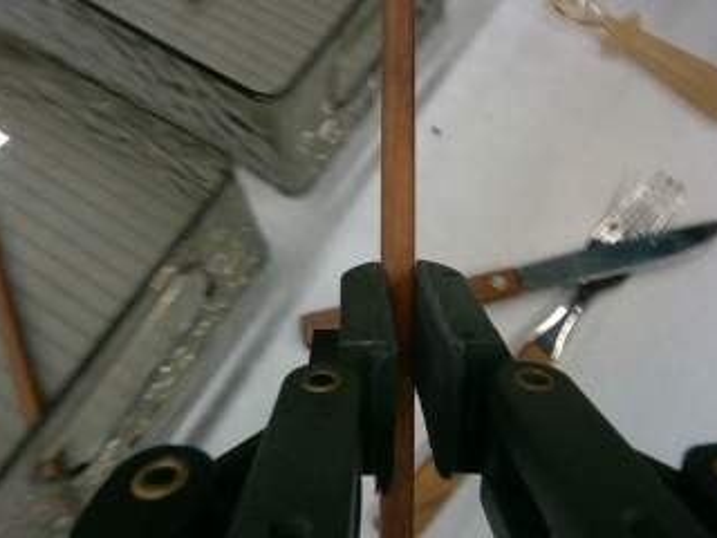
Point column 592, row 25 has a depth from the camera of 28 cm.
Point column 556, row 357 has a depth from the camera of 21 cm.
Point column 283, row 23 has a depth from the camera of 28 cm.
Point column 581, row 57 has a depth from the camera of 27 cm.
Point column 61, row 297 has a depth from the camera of 22 cm.
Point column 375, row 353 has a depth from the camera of 7 cm.
